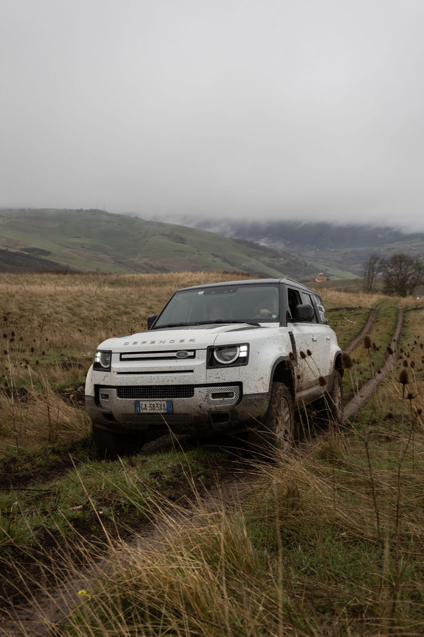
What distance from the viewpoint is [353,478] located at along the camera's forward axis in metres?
3.37

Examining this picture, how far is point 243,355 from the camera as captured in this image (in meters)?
4.28

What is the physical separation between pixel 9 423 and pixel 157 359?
9.38 ft

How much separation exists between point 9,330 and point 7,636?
12.1 metres

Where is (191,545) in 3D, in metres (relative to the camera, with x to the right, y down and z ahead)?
(-0.12, 1.28, 2.54)

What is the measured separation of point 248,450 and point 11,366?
2.84 m

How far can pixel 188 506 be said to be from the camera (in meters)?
3.58

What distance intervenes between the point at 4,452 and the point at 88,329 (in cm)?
1250

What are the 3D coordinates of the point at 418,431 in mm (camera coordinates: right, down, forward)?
(2182, 1188, 4730)

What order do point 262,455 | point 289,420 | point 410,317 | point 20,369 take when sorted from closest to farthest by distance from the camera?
point 262,455 < point 289,420 < point 20,369 < point 410,317

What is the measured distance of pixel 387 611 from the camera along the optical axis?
73.5 inches

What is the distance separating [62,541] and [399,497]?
88.1 inches

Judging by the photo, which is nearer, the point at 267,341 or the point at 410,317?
the point at 267,341

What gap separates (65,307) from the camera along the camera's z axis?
858 inches

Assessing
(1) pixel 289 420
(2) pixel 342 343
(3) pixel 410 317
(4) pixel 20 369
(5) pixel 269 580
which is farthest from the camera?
(3) pixel 410 317

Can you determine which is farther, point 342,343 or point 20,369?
point 342,343

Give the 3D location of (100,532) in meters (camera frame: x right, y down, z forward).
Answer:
(-0.80, 1.54, 3.23)

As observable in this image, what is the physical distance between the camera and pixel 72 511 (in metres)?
3.43

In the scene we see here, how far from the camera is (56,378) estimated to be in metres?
9.22

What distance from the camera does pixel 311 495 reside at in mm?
3113

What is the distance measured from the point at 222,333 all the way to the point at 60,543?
7.52 feet

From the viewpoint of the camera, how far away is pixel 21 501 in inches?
145

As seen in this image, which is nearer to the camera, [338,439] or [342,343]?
[338,439]
